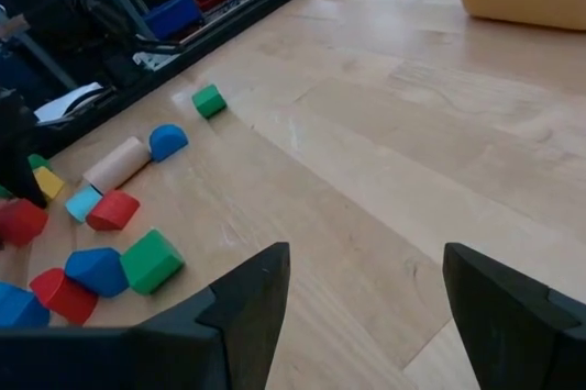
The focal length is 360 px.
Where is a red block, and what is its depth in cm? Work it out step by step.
Location: (63, 296)
Opposite edges: (37, 276), (89, 315)
Size in the image = √((89 - 37)² + (315 - 276)²) = 65 px
True size ≈ 4.3 cm
Depth = focal length · true size / size in the image = 360 · 4.3 / 65 = 23.8 cm
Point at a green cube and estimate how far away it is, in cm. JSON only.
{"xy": [151, 262], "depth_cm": 22.5}
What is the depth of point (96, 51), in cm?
50.1
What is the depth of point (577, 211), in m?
0.165
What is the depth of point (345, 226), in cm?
21.3
